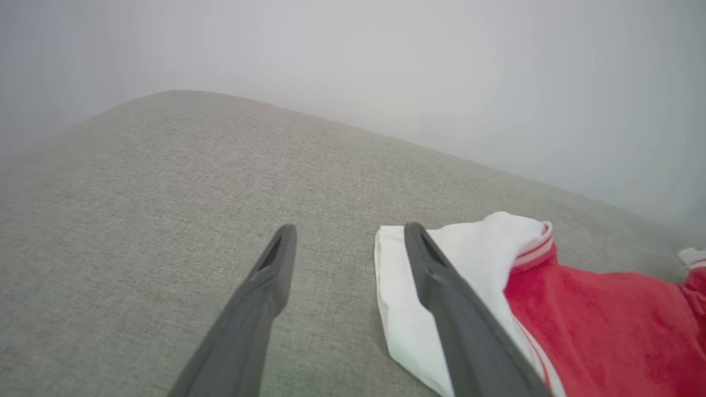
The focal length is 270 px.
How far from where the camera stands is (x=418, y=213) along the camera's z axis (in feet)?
0.778

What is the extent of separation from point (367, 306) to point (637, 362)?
0.161 metres

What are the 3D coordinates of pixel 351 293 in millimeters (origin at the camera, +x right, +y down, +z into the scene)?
(0, 63, 166)

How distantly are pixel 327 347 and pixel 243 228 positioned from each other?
9.7cm

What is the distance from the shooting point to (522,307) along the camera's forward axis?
0.161 m

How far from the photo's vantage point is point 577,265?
0.734ft

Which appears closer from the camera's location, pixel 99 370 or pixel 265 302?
pixel 265 302

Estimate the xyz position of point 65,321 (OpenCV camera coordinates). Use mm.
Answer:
(-143, 65, 128)

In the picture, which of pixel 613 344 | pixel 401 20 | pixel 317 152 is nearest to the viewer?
pixel 613 344

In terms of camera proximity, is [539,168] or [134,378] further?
[539,168]

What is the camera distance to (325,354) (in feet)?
0.458

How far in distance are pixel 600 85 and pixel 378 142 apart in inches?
16.41

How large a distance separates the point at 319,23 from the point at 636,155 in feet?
2.116

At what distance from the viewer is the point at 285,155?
0.273 m

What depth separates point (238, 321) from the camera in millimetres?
64

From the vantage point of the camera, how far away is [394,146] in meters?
0.350

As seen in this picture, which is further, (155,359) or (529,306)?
(529,306)

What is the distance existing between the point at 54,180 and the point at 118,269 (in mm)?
121

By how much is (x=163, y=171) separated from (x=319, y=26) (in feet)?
1.185

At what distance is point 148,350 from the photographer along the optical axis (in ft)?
0.418

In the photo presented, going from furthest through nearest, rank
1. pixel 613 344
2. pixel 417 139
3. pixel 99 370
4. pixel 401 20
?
1. pixel 417 139
2. pixel 401 20
3. pixel 613 344
4. pixel 99 370

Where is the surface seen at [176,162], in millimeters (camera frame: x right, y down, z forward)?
(-153, -25, 236)

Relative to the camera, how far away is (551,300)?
0.163m
